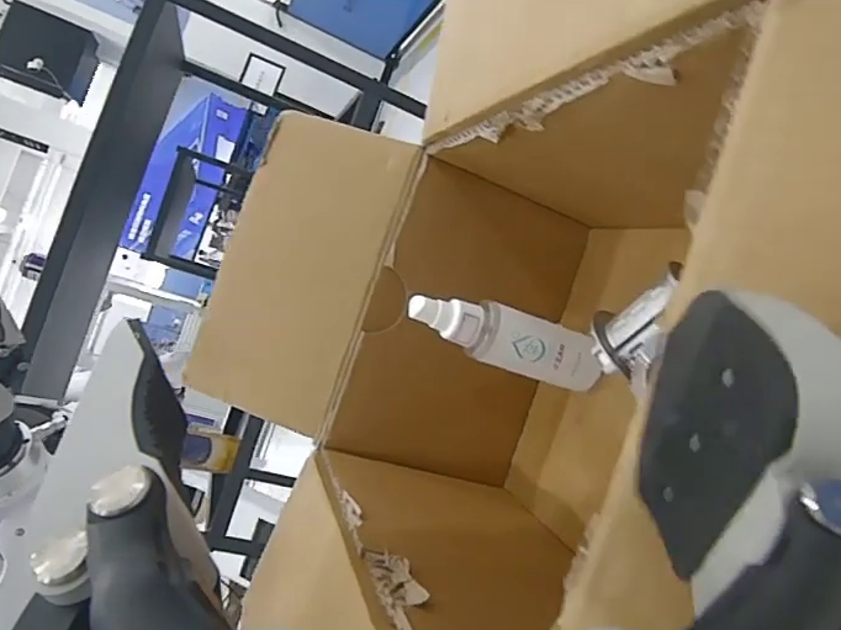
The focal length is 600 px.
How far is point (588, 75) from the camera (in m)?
0.230
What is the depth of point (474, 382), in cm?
44.6
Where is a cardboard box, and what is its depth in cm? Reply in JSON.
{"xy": [615, 68], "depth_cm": 21.6}
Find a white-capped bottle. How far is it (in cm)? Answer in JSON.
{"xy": [495, 334], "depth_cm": 36.5}
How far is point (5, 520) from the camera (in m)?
0.496
